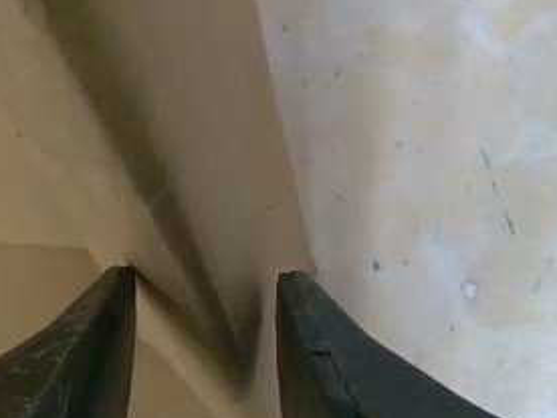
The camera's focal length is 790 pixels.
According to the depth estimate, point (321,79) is nine inches from the camera.
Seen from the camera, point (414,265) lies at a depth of nine inches.
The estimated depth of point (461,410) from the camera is three inches.
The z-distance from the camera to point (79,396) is four inches.
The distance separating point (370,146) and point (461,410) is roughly six inches.
